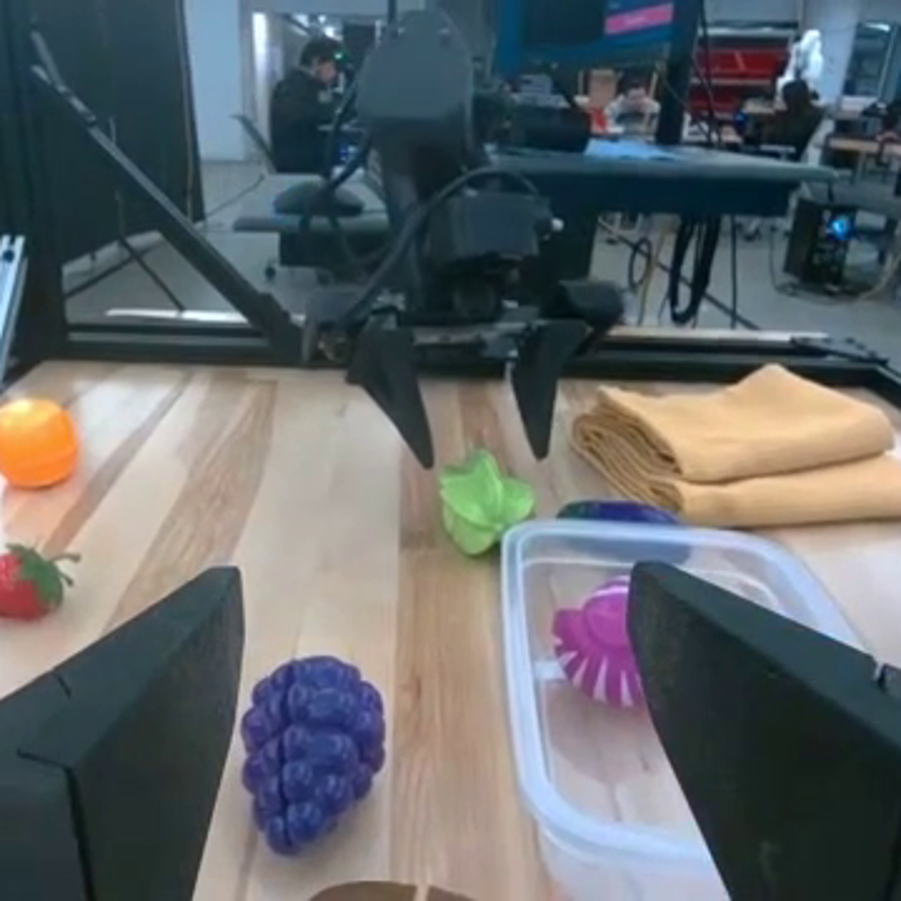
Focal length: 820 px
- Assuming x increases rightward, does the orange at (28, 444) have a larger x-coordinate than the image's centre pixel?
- no
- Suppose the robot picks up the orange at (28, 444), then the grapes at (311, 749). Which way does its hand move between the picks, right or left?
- right
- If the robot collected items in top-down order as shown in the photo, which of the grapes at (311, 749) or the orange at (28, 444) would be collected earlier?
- the orange
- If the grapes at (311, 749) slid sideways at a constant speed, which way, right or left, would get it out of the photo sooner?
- left
